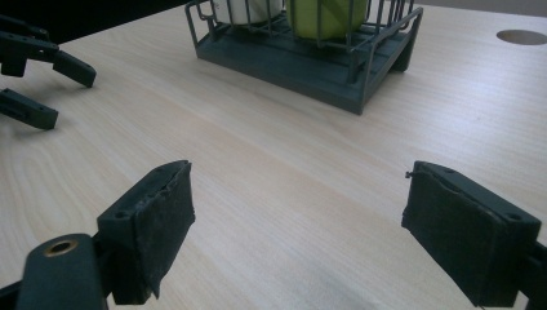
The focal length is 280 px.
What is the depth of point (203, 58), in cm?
34.8
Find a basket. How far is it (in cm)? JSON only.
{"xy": [303, 61], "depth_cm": 27.3}
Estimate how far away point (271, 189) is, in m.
0.18
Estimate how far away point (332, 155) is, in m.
0.20
